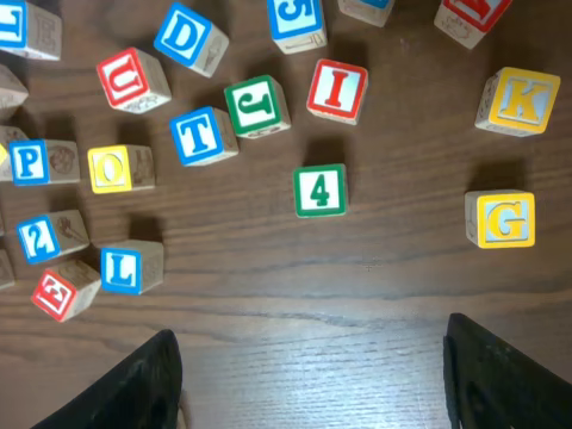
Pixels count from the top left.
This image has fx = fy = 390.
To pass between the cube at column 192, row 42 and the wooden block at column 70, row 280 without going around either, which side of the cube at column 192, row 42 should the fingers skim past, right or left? left
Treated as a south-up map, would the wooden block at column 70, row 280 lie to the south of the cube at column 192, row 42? no
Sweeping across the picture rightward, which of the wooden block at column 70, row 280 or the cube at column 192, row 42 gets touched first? the wooden block
